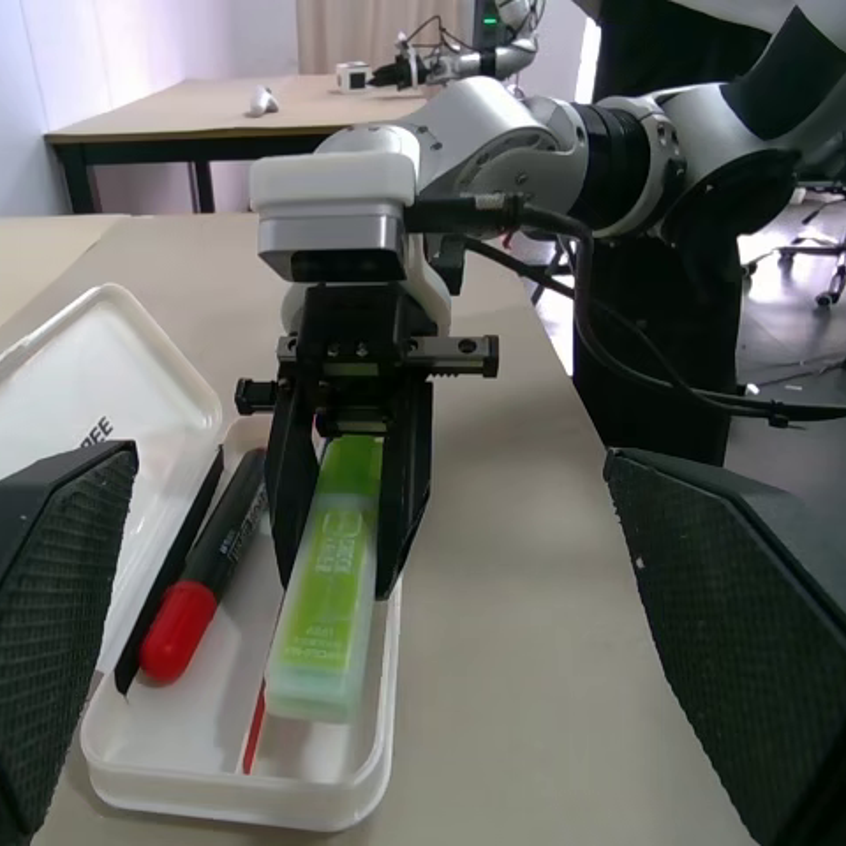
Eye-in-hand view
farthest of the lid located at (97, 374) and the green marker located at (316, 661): The lid.
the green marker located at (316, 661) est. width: 2.4 centimetres.
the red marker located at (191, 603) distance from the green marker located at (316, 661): 7.6 centimetres.
